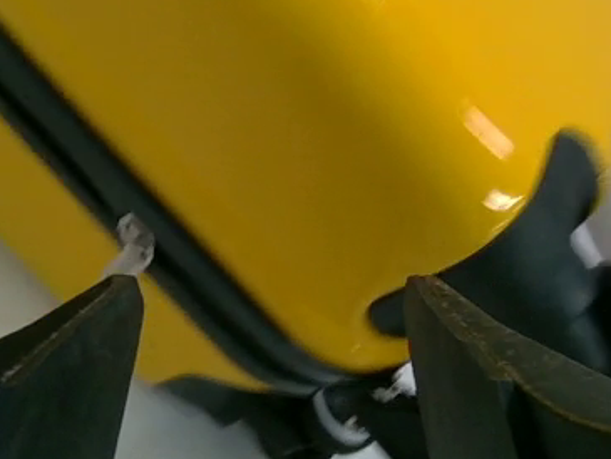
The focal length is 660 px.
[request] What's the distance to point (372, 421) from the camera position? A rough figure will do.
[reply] 11 in
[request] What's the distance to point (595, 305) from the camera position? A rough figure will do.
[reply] 8 in
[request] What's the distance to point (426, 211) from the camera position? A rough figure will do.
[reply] 7 in
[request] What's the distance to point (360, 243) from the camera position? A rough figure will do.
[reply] 8 in
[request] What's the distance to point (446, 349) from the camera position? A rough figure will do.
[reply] 4 in
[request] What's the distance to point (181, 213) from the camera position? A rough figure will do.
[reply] 9 in
